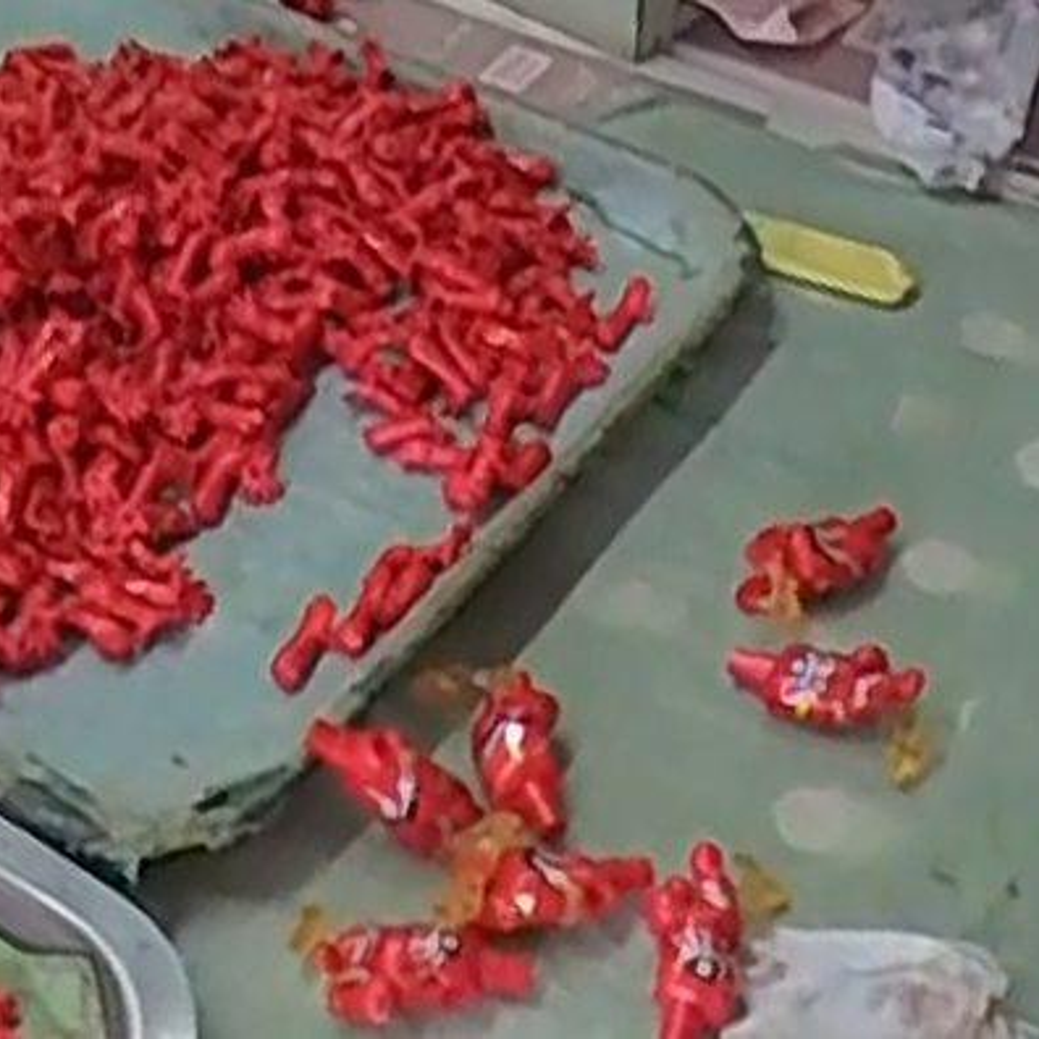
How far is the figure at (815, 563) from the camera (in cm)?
45.9
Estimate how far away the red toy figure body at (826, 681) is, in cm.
43.3
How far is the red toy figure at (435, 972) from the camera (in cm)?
38.1
